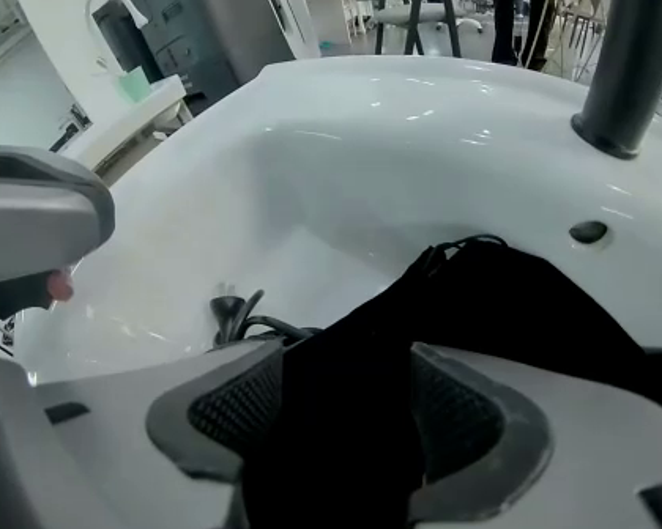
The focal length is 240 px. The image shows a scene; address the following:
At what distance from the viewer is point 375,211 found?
0.166 metres

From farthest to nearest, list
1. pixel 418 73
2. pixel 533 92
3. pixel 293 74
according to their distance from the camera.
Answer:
pixel 293 74 → pixel 418 73 → pixel 533 92

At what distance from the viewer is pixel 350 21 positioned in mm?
1852

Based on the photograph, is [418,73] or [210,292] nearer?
[418,73]

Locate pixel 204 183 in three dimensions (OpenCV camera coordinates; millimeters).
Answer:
(-105, -63, 175)

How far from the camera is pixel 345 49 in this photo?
1.743m

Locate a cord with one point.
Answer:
[232, 315]

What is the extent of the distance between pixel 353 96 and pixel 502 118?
0.106 metres

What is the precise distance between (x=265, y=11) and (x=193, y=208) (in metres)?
1.018

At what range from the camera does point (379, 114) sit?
133mm

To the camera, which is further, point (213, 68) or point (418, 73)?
point (213, 68)

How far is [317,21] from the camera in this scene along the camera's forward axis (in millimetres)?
1686

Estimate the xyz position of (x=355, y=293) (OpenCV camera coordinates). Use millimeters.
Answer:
(19, 23, 184)

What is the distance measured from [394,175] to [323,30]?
9.485ft

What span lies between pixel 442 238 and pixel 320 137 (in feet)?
0.358

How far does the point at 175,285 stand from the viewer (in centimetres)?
17.6

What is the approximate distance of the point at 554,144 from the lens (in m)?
0.085

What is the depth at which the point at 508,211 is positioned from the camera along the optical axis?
0.107 meters
